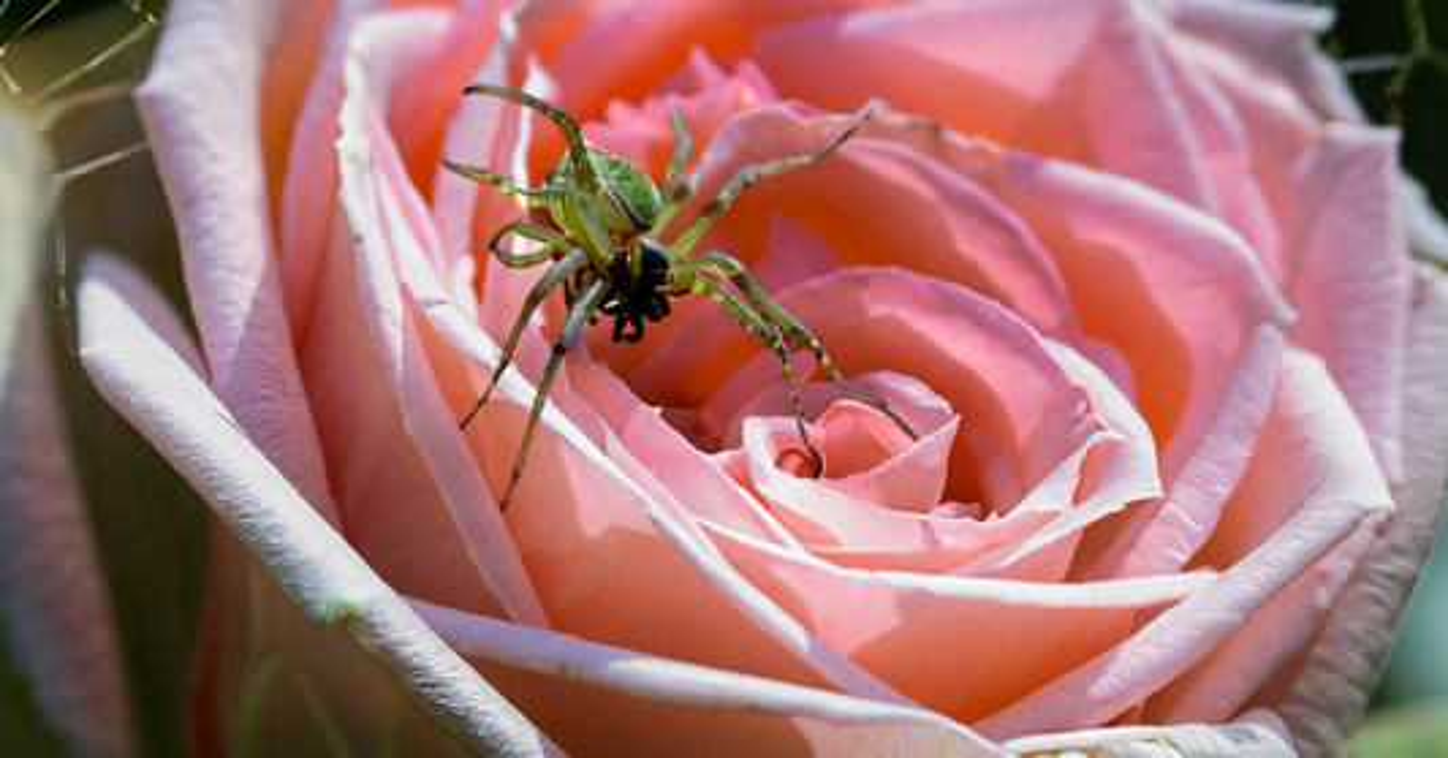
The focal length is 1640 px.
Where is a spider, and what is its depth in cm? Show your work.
Pixel: (634, 254)
Edge pixels: (444, 161), (911, 433)
Size in the image = sqrt((911 - 444)^2 + (433 - 161)^2) = 540 px
Real size ≈ 2.8 cm
Depth = focal length * real size / size in the image = 1640 * 2.8 / 540 = 8.5 cm
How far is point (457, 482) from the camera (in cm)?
6.9
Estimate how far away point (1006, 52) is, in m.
0.096
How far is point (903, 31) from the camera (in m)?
0.095
